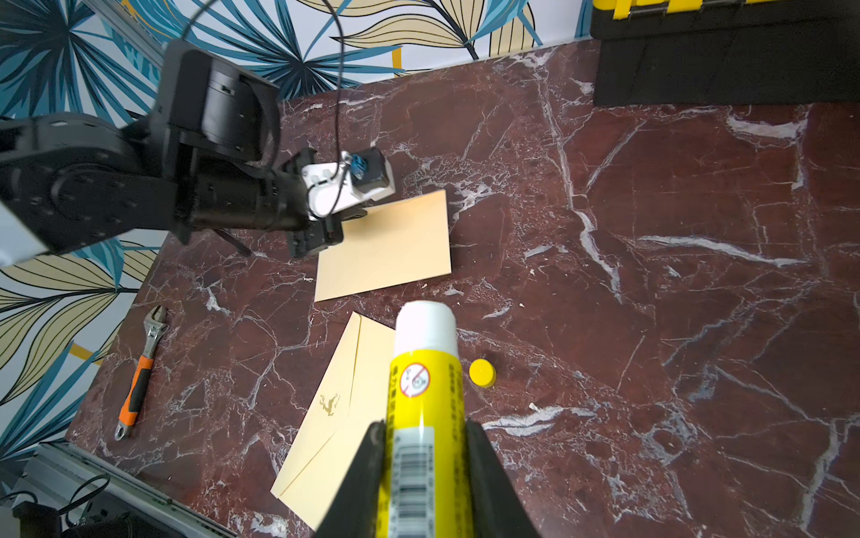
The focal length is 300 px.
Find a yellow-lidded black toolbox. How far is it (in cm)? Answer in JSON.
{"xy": [721, 56], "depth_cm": 31.3}
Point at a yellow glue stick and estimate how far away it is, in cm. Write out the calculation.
Location: (425, 368)
Endpoints: (386, 419), (464, 419)
Size in the image = 464 - 386 = 78 px
True size ~ 2.3 cm
Depth = focal length * true size / size in the image = 300 * 2.3 / 78 = 8.8 cm
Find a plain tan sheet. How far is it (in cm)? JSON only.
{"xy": [390, 246], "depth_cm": 43.1}
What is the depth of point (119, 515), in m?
0.41
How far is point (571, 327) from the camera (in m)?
0.33
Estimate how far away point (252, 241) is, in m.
0.55
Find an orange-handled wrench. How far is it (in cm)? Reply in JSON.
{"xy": [139, 376], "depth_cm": 49.8}
